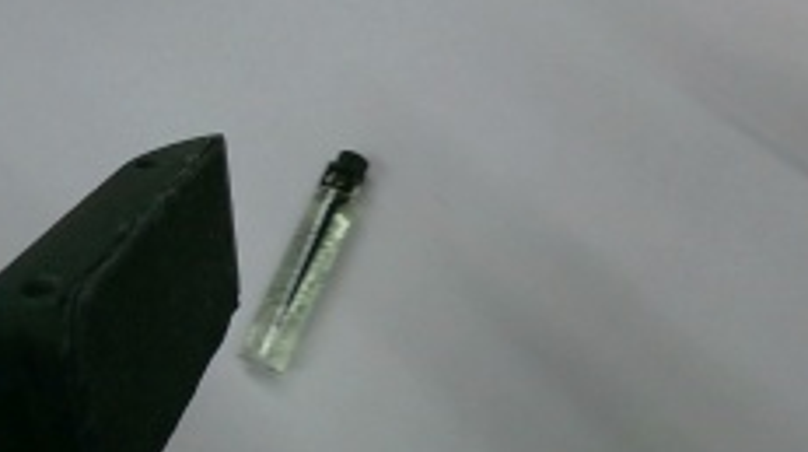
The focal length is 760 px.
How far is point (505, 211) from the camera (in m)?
0.180
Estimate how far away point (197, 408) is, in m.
0.158
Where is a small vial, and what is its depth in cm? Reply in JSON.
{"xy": [313, 257], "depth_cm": 17.3}
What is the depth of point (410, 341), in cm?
16.5
